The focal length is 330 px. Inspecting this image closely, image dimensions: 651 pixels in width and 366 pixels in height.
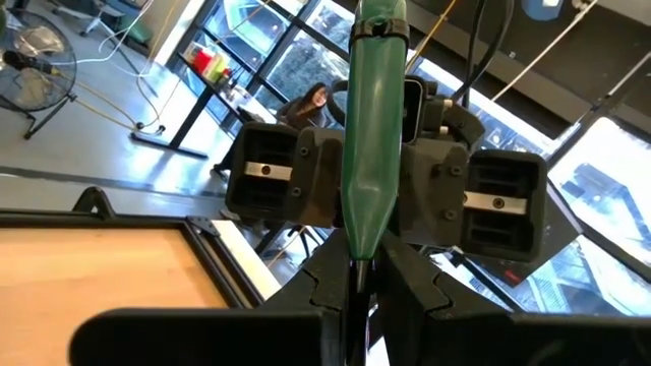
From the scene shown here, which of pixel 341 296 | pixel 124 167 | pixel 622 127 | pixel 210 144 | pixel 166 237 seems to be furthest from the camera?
pixel 210 144

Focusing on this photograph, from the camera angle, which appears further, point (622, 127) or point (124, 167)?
point (622, 127)

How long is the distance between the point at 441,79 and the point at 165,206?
9.066ft

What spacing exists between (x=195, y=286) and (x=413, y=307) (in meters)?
0.61

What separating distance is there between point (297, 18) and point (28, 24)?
274.8 cm

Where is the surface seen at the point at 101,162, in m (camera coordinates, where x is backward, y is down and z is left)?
(-2.156, -0.159, 1.503)

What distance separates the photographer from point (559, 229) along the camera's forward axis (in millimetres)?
1205

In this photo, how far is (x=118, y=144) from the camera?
2.46m

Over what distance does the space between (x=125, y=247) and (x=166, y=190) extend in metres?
2.04

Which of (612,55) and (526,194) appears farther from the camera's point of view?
(612,55)

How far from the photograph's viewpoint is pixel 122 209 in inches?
76.17

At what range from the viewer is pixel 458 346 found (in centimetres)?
4.7

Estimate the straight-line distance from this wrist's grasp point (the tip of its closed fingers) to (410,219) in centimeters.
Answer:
6.4

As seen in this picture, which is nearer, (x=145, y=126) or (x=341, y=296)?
(x=341, y=296)

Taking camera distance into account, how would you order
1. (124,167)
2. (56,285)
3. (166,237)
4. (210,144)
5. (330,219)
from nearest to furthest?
(330,219), (56,285), (166,237), (124,167), (210,144)

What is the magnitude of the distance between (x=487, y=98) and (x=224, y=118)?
2898 mm

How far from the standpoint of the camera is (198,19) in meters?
4.30

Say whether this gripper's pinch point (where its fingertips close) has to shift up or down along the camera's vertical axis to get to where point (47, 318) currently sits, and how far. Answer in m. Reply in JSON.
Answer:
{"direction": "down", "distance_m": 0.139}

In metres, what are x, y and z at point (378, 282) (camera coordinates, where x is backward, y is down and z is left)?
(-0.089, 0.026, -0.014)

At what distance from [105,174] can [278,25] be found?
9.299ft

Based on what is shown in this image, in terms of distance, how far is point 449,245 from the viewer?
16.8 cm

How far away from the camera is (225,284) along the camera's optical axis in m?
0.62

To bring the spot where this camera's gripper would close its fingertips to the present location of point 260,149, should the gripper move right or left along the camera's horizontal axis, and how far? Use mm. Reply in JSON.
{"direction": "left", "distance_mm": 55}

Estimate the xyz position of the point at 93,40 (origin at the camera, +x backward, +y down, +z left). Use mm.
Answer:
(-3602, -1616, 2607)

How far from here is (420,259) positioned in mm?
81

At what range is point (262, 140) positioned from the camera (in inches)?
8.52

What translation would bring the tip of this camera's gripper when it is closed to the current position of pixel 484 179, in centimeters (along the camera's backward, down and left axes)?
(-8.7, -2.3, -8.4)
